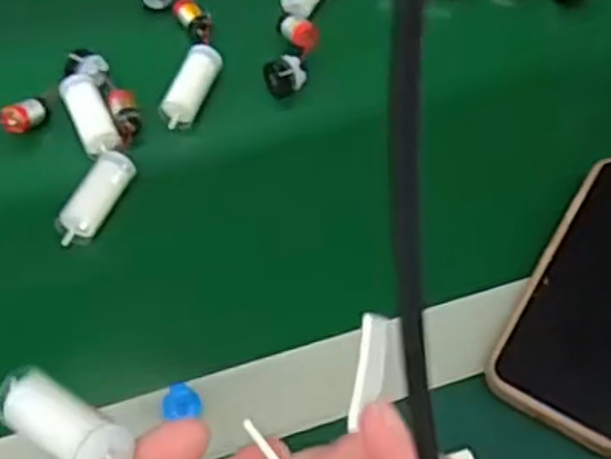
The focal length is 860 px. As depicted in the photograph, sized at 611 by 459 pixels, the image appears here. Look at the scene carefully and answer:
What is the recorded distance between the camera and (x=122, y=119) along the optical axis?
0.492m

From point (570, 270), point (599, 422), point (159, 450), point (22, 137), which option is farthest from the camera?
point (22, 137)

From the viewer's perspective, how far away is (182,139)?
51.2 cm

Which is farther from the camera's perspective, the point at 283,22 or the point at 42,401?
the point at 283,22

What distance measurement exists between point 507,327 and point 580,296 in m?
0.043

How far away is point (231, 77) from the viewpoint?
52.7cm

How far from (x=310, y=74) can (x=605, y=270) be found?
215mm

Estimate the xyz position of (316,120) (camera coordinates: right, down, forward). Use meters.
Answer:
(0.007, -0.067, 0.530)

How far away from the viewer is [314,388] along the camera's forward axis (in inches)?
15.85

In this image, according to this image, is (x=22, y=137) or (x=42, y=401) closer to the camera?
(x=42, y=401)

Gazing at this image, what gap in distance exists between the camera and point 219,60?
524mm

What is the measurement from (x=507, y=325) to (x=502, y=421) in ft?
0.153

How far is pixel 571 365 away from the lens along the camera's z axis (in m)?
0.413

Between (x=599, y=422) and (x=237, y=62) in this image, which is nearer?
(x=599, y=422)

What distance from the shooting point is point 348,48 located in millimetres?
553

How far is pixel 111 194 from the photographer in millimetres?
465

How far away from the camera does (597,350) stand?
16.42 inches

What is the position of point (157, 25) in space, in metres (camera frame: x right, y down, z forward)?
(-0.099, -0.136, 0.570)

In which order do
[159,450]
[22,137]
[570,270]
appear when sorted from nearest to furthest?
1. [159,450]
2. [570,270]
3. [22,137]

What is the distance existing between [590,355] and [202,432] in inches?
8.38

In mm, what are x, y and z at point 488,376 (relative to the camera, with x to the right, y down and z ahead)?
(87, 70, 410)

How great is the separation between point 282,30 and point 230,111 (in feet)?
0.213
